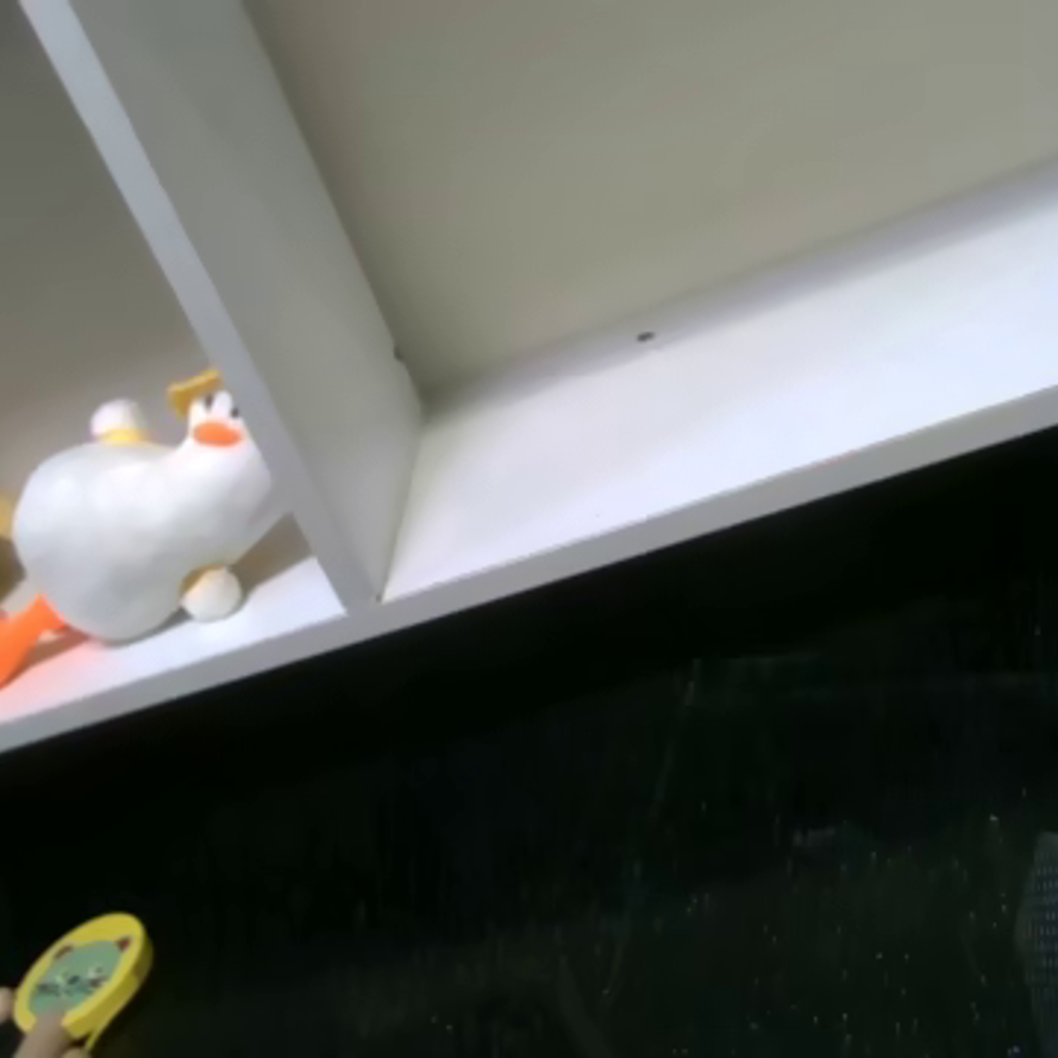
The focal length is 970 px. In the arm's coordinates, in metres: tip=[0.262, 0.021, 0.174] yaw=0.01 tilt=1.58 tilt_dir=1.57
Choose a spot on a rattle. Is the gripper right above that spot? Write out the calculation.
Rattle: at (77, 971)
Where the gripper would land: below the picture
Error right in the picture ≈ -0.219 m
Error up in the picture ≈ 0.158 m
Picture right, in the arm's axes = (cos(yaw), sin(yaw)) = (cos(0.01), sin(0.01)) = (1.000, 0.010)
Picture up, in the arm's axes = (-sin(yaw), cos(yaw)) = (-0.010, 1.000)
Move = error right * picture right + error up * picture up = -0.219 * (1.000, 0.010) + 0.158 * (-0.010, 1.000) = (-0.221, 0.156) m
Target = tip + move = (0.262, 0.021) + (-0.221, 0.156) = (0.041, 0.177) m
Length of the move = sqrt((-0.221)^2 + 0.156^2) = 0.271 m
Lined up (within 0.02 m)? 0.271 >= 0.02, so no
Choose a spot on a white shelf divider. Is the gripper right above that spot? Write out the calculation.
White shelf divider: at (224, 280)
Where the gripper would land: below the picture
Error right in the picture ≈ -0.064 m
Error up in the picture ≈ 0.218 m
Picture right, in the arm's axes = (cos(yaw), sin(yaw)) = (cos(0.01), sin(0.01)) = (1.000, 0.010)
Picture up, in the arm's axes = (-sin(yaw), cos(yaw)) = (-0.010, 1.000)
Move = error right * picture right + error up * picture up = -0.064 * (1.000, 0.010) + 0.218 * (-0.010, 1.000) = (-0.066, 0.217) m
Target = tip + move = (0.262, 0.021) + (-0.066, 0.217) = (0.196, 0.238) m
Length of the move = sqrt((-0.066)^2 + 0.217^2) = 0.227 m
Lined up (within 0.02 m)? 0.227 >= 0.02, so no
